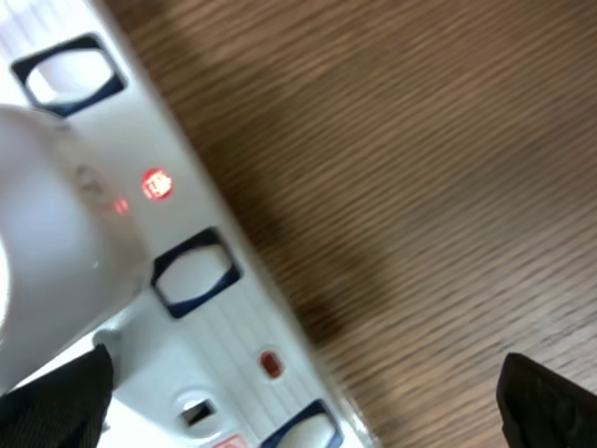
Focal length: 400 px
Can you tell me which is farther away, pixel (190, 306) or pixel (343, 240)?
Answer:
Pixel (343, 240)
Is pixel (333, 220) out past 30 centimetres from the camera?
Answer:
Nope
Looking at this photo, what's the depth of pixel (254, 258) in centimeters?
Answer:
11.1 centimetres
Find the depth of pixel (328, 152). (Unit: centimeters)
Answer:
12.0 centimetres
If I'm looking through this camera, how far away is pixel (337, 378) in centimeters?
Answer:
12.8 centimetres
